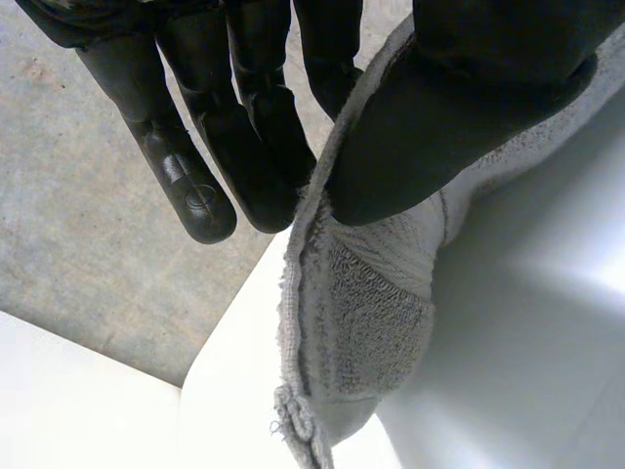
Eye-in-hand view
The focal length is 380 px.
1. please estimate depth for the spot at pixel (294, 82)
It's roughly 62.2 centimeters from the lens.
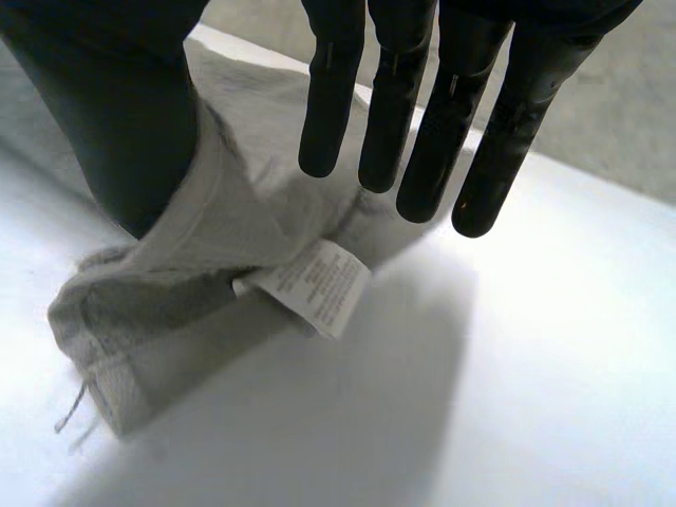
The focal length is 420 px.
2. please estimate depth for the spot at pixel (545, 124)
It's roughly 57.1 centimeters from the lens.
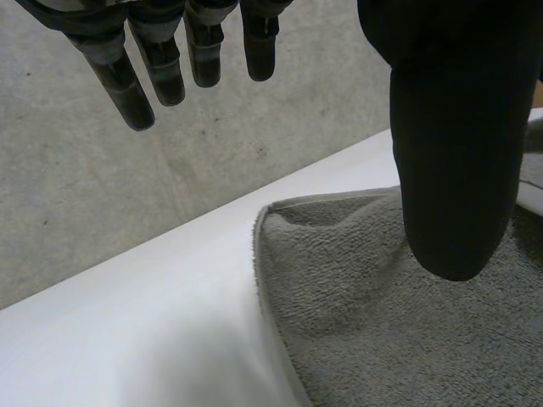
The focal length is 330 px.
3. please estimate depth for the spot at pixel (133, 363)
It's roughly 28.1 centimeters from the lens.
